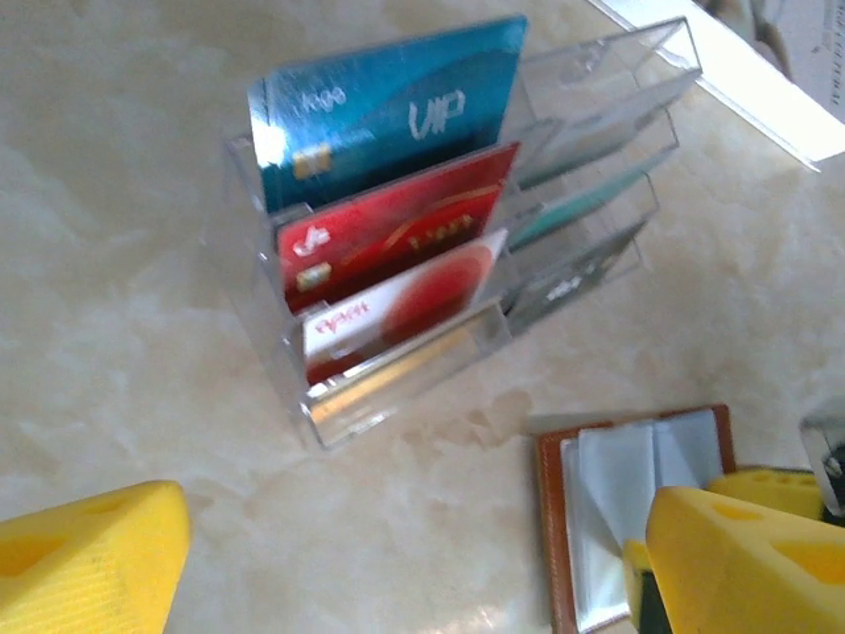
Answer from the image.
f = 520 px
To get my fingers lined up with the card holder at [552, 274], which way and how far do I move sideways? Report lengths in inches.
From here, 2.4 inches to the right.
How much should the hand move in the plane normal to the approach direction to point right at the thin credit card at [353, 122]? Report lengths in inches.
Go 0.7 inches to the left and 2.3 inches up.
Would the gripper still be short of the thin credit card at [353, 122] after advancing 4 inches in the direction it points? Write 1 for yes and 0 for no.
0
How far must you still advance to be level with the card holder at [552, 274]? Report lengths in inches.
It's 5.9 inches.
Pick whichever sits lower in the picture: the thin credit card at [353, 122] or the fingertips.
In the picture, the fingertips appear lower than the thin credit card at [353, 122].
